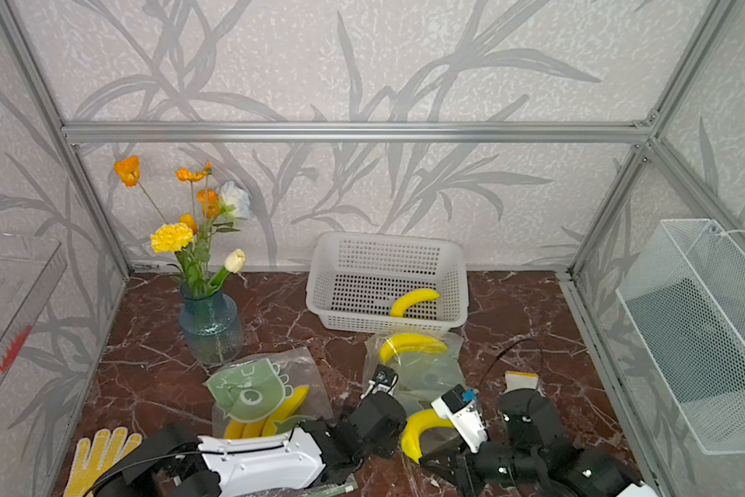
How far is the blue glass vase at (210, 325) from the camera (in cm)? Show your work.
Actual size ≈ 12.1 cm
Edges: (180, 325), (240, 325)
Size in pixels = 240 - 180 = 60 px
Focal length ≈ 470 px
Distance from the camera = focal length × actual size / size in pixels = 470 × 12.1 / 60 = 94.8 cm
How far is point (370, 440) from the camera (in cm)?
67.5
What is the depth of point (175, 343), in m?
1.090
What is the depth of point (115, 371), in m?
1.041
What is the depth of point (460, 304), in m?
1.025
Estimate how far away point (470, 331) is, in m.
1.111
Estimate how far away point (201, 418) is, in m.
0.963
